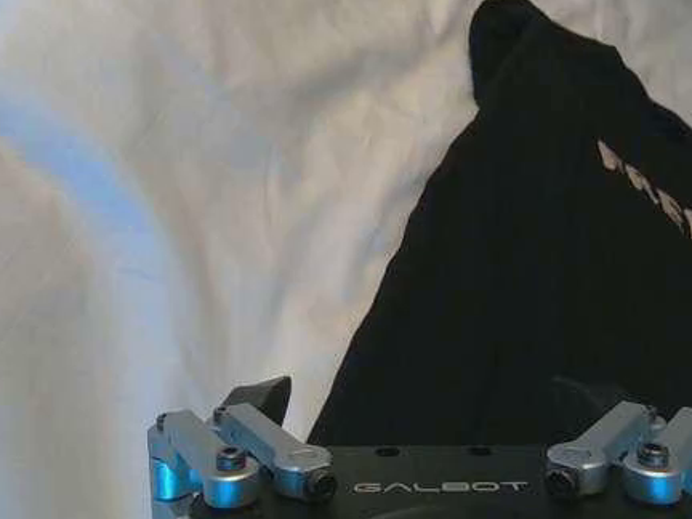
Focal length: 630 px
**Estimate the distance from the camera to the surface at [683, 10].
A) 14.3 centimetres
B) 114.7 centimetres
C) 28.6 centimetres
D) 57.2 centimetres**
B) 114.7 centimetres

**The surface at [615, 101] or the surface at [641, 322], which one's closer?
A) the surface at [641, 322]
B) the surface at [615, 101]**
A) the surface at [641, 322]

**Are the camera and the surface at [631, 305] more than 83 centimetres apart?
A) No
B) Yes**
A) No

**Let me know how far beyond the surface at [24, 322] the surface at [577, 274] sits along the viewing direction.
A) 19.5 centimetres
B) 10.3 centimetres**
A) 19.5 centimetres

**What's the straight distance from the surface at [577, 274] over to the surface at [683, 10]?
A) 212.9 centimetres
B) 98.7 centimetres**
B) 98.7 centimetres

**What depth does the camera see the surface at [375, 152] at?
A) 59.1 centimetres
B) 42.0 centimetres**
B) 42.0 centimetres

